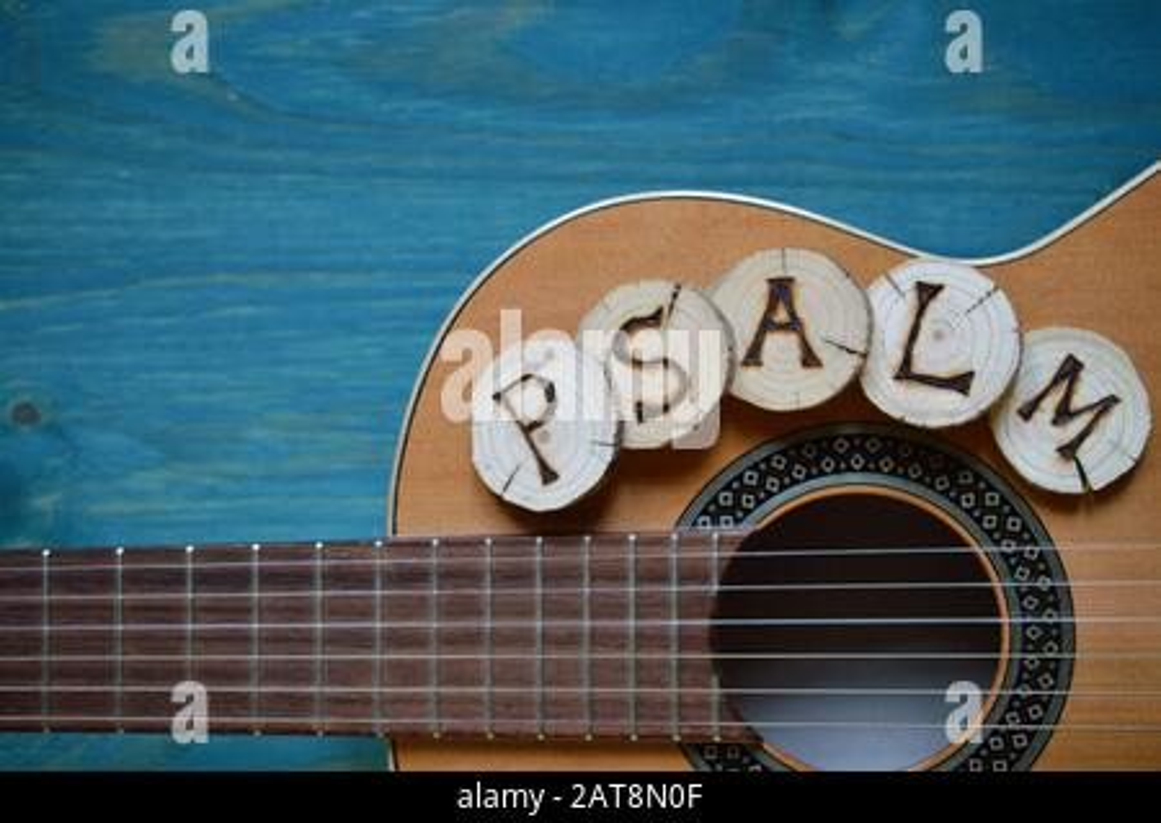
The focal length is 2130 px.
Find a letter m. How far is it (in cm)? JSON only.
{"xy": [1066, 406], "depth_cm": 59.4}
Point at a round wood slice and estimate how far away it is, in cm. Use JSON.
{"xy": [543, 424], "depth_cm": 60.1}
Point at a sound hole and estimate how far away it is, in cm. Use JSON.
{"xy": [857, 633], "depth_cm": 67.8}
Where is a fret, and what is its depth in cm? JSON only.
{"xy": [633, 633], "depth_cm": 59.8}
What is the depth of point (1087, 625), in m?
0.595
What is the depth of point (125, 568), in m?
0.624
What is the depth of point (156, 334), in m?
0.670
